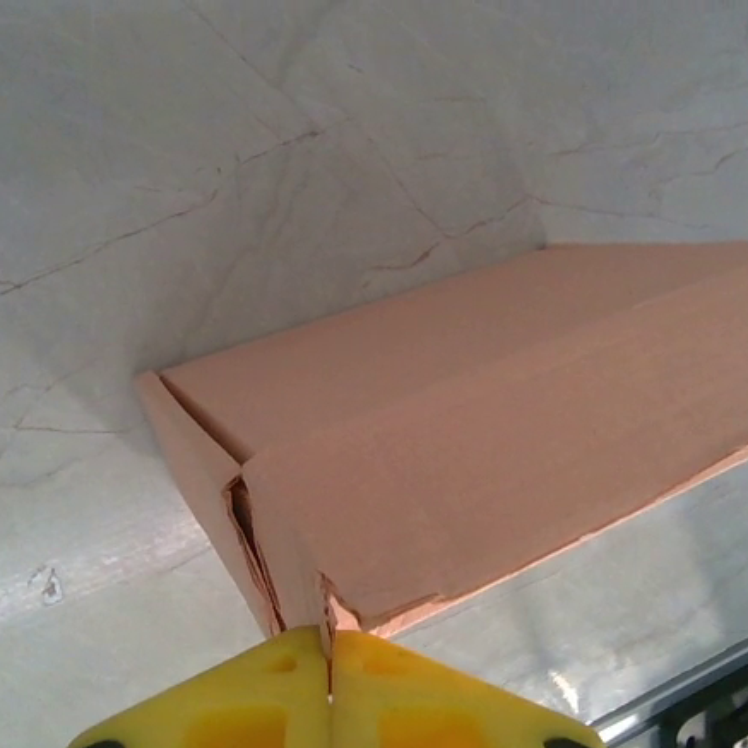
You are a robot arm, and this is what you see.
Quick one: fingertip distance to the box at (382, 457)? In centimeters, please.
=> around 3.1 centimeters
